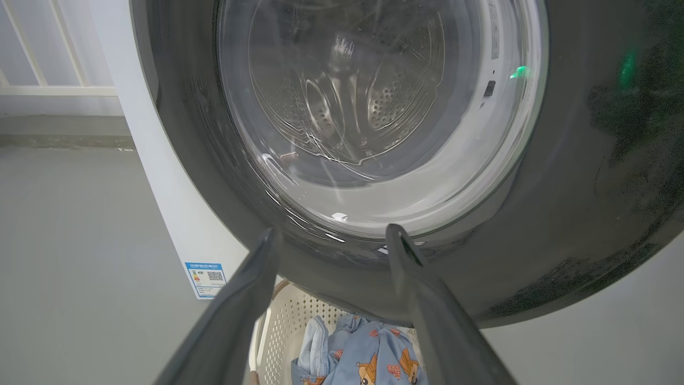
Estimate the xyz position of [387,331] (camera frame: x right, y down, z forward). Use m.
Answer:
(0.074, 0.233, 0.423)

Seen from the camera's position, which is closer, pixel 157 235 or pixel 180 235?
pixel 180 235

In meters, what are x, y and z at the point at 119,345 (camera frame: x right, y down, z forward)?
(-0.405, 0.291, 0.465)

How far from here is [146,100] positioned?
313 millimetres

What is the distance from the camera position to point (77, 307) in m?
0.514

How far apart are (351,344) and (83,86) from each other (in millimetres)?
1405

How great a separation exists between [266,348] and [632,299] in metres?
0.857

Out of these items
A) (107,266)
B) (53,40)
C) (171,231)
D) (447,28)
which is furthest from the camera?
(53,40)

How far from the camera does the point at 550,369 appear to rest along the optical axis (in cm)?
47.2

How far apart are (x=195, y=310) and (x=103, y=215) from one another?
473 mm

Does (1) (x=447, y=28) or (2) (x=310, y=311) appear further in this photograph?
(2) (x=310, y=311)

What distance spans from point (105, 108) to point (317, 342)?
1403 mm

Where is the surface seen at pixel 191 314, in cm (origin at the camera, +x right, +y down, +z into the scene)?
(-29.9, 25.6, 52.3)

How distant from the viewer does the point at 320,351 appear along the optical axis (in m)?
0.408

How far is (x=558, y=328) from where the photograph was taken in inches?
21.32

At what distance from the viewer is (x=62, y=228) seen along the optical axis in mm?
691

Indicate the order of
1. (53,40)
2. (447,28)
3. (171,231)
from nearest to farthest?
1. (447,28)
2. (171,231)
3. (53,40)

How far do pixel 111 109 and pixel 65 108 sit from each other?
8.14 inches

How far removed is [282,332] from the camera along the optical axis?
1.471 feet

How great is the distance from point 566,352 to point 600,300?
0.714ft

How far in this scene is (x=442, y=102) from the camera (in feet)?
1.180

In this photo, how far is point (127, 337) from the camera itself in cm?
47.7

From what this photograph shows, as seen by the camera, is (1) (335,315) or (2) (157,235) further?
(2) (157,235)
